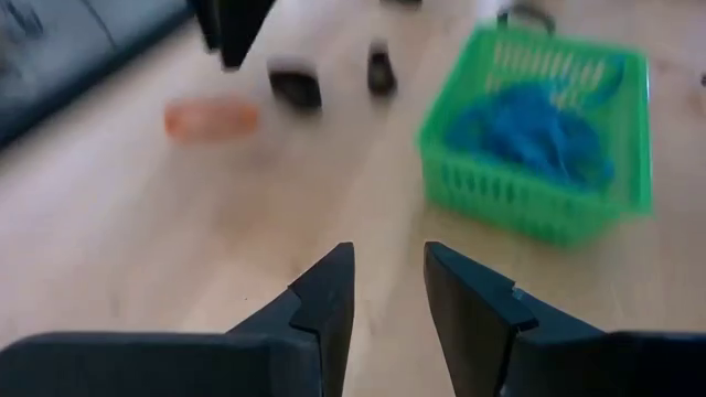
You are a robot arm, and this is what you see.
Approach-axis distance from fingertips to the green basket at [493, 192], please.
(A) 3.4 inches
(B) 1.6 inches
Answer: A
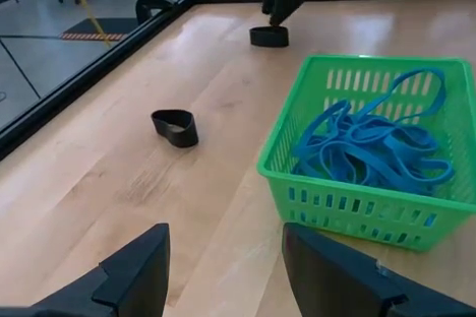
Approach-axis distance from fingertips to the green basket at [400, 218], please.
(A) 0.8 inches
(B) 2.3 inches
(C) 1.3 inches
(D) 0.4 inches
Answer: B
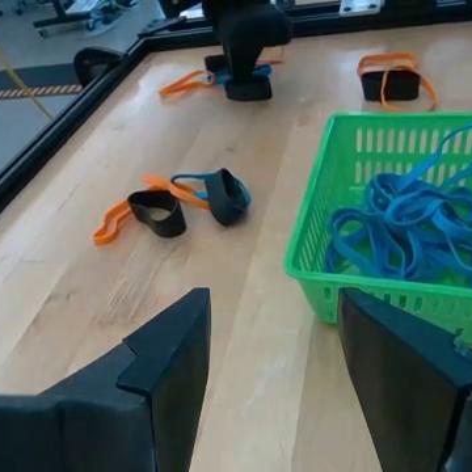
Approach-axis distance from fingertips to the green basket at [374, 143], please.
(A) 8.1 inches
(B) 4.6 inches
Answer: A
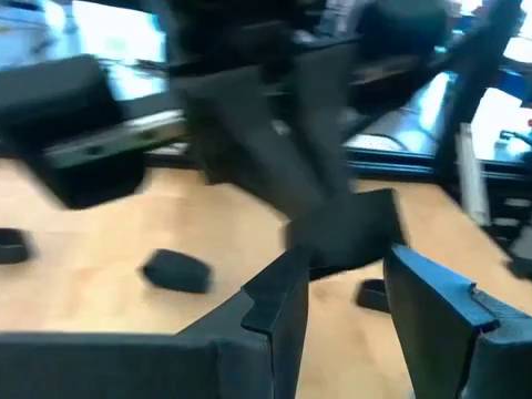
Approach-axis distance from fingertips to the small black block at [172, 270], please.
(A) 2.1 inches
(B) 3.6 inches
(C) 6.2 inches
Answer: C
